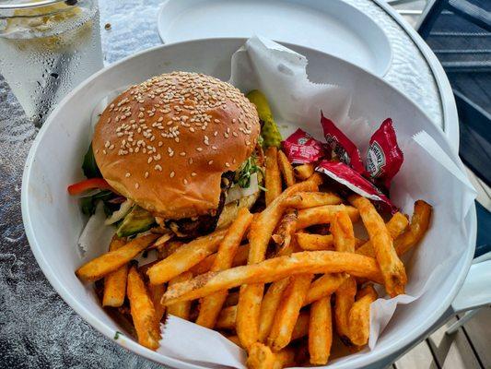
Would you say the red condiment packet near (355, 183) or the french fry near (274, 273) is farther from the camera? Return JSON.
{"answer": "red condiment packet"}
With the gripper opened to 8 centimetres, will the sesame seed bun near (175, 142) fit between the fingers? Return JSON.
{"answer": false}
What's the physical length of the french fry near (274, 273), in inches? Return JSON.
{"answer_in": 4.7}
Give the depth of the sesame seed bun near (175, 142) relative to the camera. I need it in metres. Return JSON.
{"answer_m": 0.409}
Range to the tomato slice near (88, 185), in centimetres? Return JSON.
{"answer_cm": 43.4}
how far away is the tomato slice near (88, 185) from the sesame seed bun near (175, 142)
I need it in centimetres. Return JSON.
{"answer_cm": 7.1}
